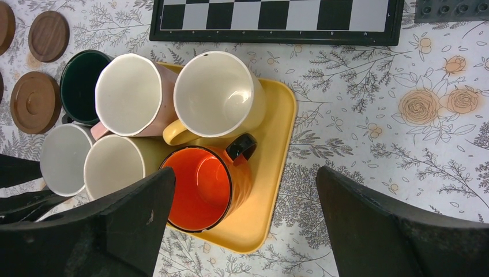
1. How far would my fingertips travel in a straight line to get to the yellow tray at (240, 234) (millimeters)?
202 mm, roughly.
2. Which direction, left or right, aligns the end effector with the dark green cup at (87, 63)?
Left for the dark green cup.
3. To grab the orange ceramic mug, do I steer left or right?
Left, that's it.
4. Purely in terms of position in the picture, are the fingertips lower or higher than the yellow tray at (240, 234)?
In the picture, the fingertips appear higher than the yellow tray at (240, 234).
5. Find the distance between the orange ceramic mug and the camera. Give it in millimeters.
Maybe 330 mm.
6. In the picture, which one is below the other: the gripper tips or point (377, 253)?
Point (377, 253) appears below the gripper tips in the picture.
